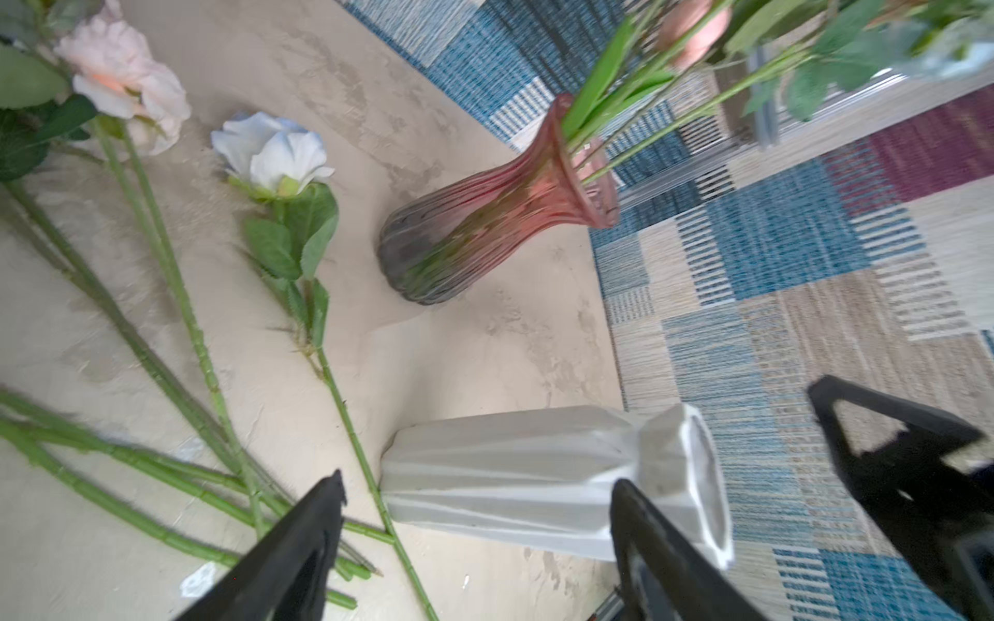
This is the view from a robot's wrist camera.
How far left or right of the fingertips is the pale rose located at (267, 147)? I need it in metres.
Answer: left: 0.144 m
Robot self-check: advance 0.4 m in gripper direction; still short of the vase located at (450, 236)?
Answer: nope
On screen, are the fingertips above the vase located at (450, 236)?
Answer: nope
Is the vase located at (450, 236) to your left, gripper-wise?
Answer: yep
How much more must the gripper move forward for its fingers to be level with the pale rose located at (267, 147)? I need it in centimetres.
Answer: around 20.5 cm
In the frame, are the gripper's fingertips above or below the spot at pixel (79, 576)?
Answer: above
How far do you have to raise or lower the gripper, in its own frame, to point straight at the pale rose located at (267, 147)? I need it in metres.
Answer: up: 0.068 m
